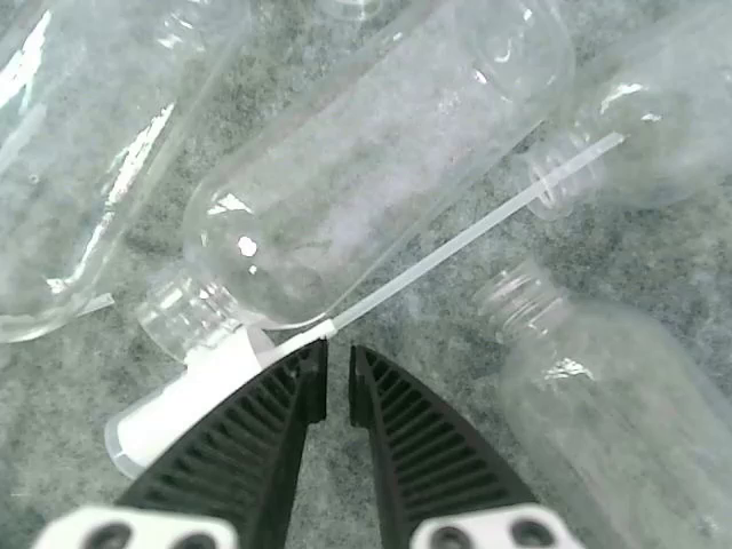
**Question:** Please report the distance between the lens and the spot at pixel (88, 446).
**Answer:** 5.3 in

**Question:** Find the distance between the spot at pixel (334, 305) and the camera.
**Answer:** 5.6 in

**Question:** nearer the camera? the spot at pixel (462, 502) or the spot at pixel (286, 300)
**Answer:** the spot at pixel (462, 502)

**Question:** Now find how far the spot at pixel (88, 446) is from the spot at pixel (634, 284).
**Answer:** 6.1 in

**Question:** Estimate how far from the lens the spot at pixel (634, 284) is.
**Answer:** 5.8 in

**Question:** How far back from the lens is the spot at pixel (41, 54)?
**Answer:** 5.7 in

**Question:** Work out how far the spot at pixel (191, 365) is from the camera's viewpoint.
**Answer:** 5.2 in

